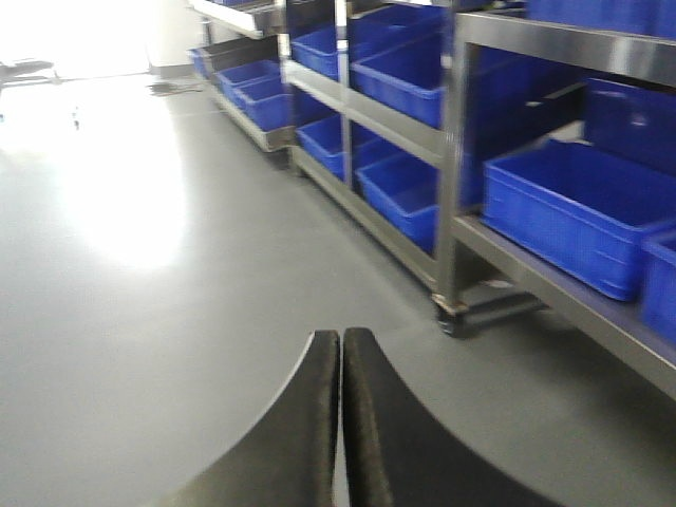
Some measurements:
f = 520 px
camera-to-pixel (652, 402) distance: 1.33 metres
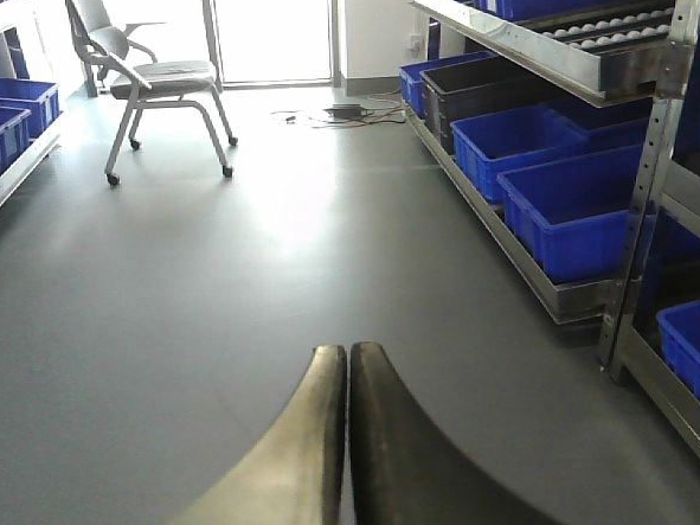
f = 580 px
camera-to-pixel (167, 469) distance: 1.29 metres
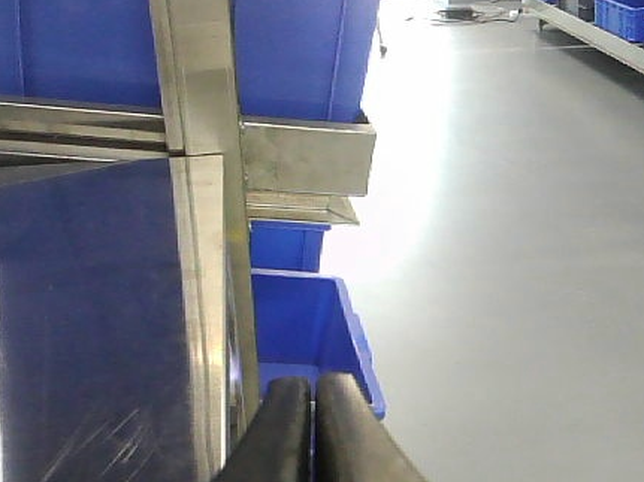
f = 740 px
camera-to-pixel (281, 354) distance: 1.32 metres
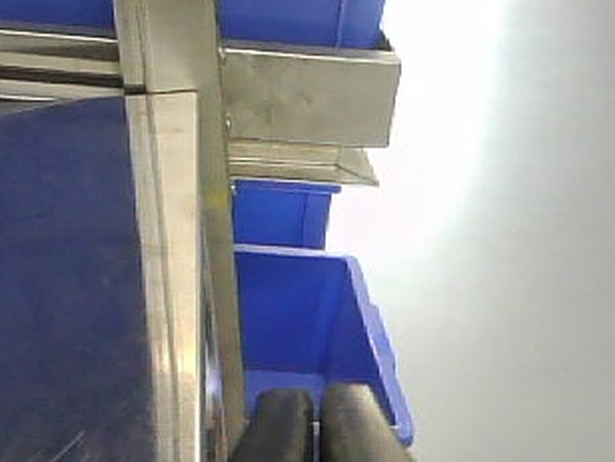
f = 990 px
camera-to-pixel (614, 111) distance: 2.67 metres
